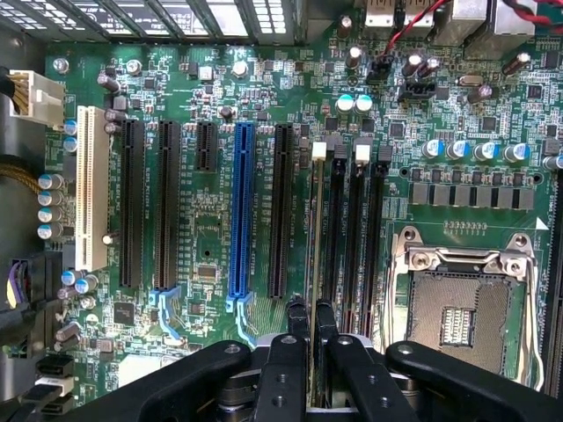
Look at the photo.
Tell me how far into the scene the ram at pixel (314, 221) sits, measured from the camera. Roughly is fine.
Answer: ~7 inches.
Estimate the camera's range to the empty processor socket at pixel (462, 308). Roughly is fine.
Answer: ~7 inches.
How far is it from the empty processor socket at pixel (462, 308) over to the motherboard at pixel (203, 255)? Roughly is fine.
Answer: ~5 inches.
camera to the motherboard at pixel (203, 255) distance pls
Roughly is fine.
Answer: ~7 inches.
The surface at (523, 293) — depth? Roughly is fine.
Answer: ~7 inches.
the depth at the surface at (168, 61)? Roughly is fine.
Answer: ~7 inches.
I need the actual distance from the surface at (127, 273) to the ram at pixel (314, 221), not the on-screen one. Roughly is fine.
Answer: ~4 inches.
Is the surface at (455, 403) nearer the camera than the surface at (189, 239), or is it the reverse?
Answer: The surface at (455, 403).
